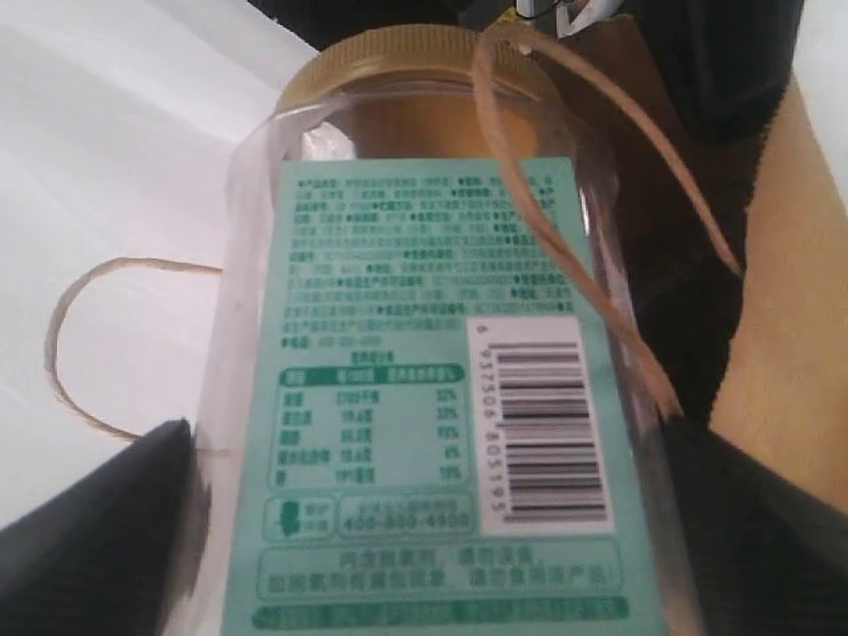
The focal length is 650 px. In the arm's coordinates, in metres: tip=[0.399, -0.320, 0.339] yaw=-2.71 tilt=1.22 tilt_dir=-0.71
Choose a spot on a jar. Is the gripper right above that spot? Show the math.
Jar: pixel (439, 331)
Where the gripper would land: (430, 462)
Error right in the picture ~ 0.022 m
Error up in the picture ~ 0.009 m
Picture right, in the arm's axes = (cos(yaw), sin(yaw)) = (cos(-2.71), sin(-2.71)) = (-0.908, -0.418)
Picture up, in the arm's axes = (-sin(yaw), cos(yaw)) = (0.418, -0.908)
Move = error right * picture right + error up * picture up = 0.022 * (-0.908, -0.418) + 0.009 * (0.418, -0.908) = (-0.016, -0.017) m
New position = tip + move = (0.399, -0.320) + (-0.016, -0.017) = (0.383, -0.337) m
Distance to move = sqrt((-0.016)**2 + (-0.017)**2) = 0.023 m
Lined up (within 0.02 m)? 0.023 >= 0.02, so no
